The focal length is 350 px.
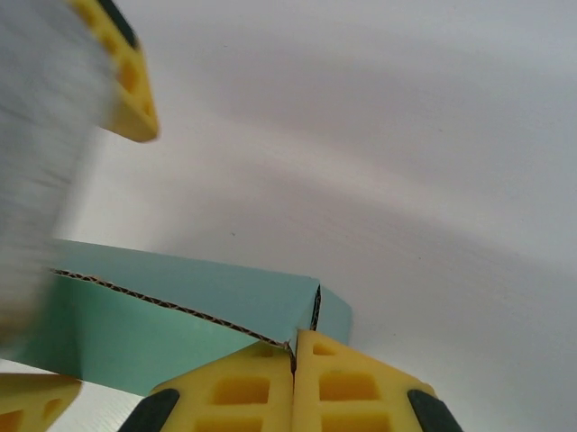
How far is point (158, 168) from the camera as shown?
10.81 inches

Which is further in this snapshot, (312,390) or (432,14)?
(432,14)

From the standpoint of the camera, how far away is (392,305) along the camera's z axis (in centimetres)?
19.6

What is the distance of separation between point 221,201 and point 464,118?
0.568ft

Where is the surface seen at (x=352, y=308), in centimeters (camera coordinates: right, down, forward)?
(3.5, 5.3, 20.0)

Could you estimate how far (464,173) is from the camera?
0.707 feet

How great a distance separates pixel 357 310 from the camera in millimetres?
199

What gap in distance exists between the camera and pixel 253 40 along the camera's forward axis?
30.6 centimetres

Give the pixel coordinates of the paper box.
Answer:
(180, 314)

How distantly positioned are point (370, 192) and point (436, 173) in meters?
0.04

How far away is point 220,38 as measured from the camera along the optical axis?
31.8 centimetres

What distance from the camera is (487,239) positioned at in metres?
0.20

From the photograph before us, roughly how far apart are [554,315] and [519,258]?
0.104 feet

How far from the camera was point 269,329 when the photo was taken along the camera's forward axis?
0.273ft

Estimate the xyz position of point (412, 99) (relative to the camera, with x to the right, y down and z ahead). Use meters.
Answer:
(0.085, -0.081, 0.245)

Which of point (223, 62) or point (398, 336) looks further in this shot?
point (223, 62)

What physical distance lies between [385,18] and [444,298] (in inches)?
8.78

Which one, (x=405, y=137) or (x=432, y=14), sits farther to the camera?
(x=432, y=14)
